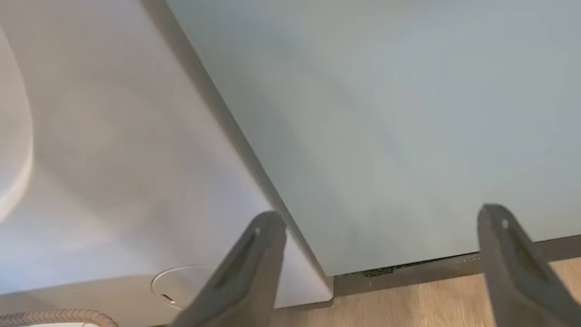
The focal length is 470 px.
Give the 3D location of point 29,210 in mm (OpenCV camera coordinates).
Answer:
(-199, 37, 403)

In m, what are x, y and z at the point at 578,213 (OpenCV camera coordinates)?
(0.251, 0.045, 0.369)

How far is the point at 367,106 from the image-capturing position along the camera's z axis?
0.30m

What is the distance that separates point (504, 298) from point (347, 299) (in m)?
0.47

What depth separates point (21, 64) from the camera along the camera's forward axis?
29.3 centimetres

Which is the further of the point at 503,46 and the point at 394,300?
the point at 394,300

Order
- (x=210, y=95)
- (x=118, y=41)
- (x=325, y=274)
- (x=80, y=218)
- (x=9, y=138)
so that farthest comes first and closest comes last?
(x=325, y=274), (x=80, y=218), (x=9, y=138), (x=210, y=95), (x=118, y=41)

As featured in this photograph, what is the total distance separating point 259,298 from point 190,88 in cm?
22.6

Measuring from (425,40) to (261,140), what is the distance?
0.13 meters

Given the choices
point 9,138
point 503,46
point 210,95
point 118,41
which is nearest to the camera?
point 503,46

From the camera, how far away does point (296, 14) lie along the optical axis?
0.25m

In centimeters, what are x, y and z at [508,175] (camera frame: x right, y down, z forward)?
(16.7, 1.0, 33.6)

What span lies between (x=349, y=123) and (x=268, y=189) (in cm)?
9.8

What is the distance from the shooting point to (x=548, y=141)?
30.7 cm

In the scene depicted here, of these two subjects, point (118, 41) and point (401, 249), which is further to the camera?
point (401, 249)

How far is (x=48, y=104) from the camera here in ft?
1.03

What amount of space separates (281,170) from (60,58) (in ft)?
0.49

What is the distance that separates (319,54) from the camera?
0.27 meters

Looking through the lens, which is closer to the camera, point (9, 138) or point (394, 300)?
point (9, 138)

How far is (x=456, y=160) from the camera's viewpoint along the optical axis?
0.33m

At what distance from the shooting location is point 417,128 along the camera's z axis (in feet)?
1.01

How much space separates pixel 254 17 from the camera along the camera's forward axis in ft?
0.84
